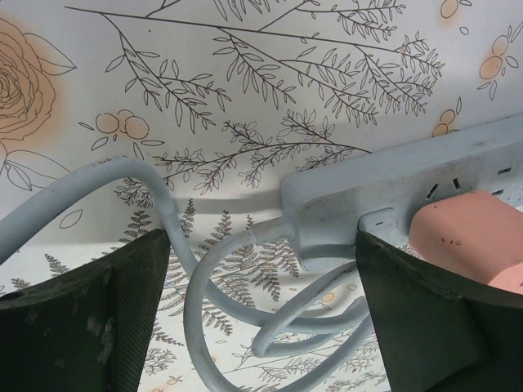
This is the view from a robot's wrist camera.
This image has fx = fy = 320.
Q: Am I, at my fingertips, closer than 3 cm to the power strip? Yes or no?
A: no
